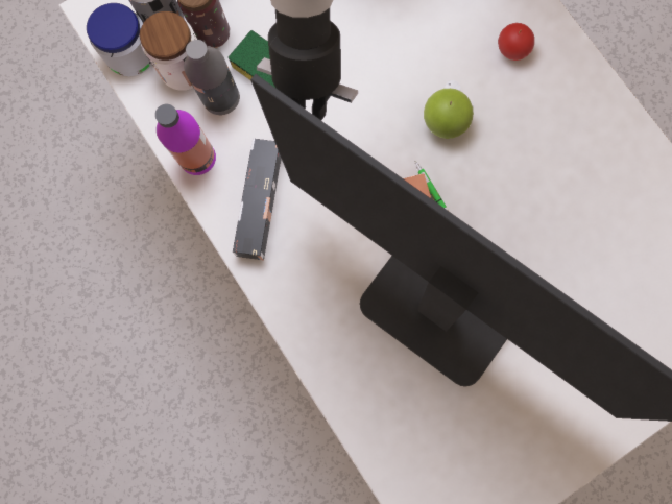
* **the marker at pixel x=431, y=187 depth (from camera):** 1183 mm
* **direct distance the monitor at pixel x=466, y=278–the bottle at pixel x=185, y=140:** 471 mm
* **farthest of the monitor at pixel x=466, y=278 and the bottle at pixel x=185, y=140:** The bottle
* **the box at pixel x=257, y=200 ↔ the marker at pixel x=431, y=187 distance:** 274 mm
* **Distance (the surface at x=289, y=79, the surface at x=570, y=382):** 543 mm
